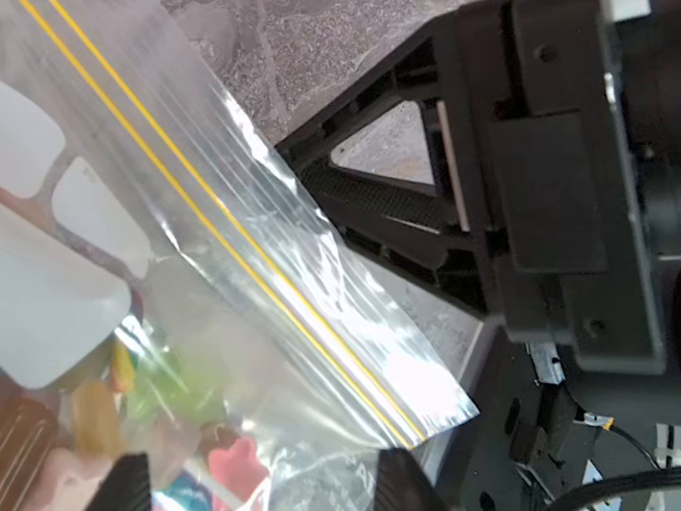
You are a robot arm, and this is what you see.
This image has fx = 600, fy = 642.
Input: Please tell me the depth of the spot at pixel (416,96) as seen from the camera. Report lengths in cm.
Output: 13.7 centimetres
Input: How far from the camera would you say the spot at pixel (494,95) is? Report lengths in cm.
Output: 12.3 centimetres
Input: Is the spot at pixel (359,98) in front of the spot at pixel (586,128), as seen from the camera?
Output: no
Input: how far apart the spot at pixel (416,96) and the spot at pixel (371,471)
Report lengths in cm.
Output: 14.4 centimetres
